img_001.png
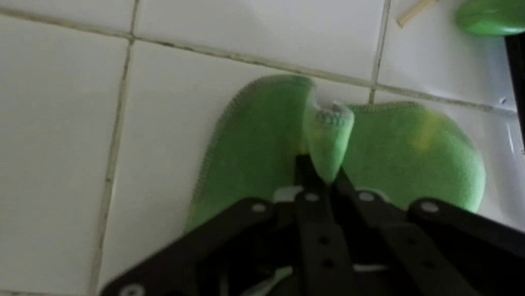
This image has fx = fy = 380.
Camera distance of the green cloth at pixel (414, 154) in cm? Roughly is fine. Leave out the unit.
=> 18
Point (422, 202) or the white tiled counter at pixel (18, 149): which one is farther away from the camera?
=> white tiled counter at pixel (18, 149)
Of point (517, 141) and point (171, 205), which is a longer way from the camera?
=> point (517, 141)
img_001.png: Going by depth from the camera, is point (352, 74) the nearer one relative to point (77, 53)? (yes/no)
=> no
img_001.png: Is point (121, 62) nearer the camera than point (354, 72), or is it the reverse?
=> point (121, 62)
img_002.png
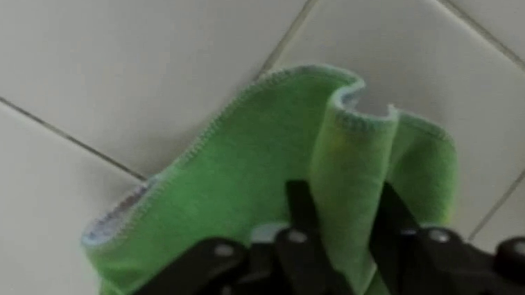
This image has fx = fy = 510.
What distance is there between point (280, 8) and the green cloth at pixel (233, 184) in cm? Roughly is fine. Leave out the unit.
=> 6
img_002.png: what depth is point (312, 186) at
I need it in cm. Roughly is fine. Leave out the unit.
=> 16
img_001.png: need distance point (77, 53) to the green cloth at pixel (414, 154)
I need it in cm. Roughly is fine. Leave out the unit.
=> 15
